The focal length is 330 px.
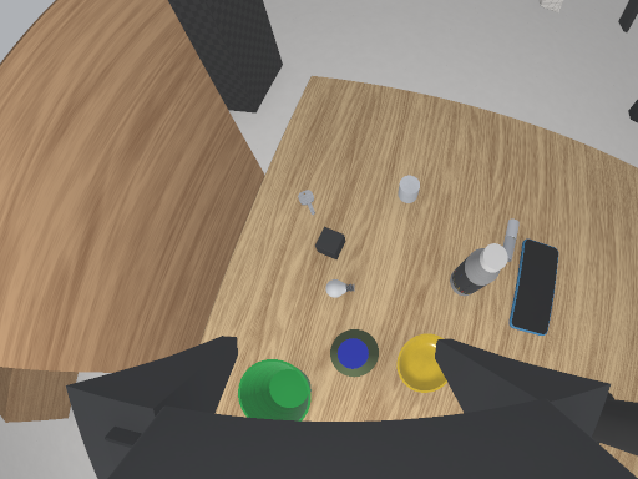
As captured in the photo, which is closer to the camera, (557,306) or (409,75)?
(557,306)

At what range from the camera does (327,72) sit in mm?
1628

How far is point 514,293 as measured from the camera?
423mm

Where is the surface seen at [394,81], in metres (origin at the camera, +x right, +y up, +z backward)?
(0.393, 0.822, -1.546)

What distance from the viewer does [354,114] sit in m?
0.564

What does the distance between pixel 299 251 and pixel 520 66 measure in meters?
1.885

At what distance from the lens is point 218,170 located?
88.8 centimetres

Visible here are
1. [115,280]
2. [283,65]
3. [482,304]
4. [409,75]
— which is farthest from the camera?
[283,65]

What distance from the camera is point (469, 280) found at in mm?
369

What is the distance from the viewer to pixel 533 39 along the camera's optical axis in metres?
1.567

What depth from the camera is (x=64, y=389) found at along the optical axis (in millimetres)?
1166

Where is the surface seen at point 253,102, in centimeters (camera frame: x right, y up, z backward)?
(-33.0, 68.7, -153.5)

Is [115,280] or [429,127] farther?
[115,280]

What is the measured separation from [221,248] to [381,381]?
0.743m

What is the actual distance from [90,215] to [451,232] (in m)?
0.622

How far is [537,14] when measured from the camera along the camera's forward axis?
165.9cm

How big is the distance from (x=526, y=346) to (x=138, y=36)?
837 mm

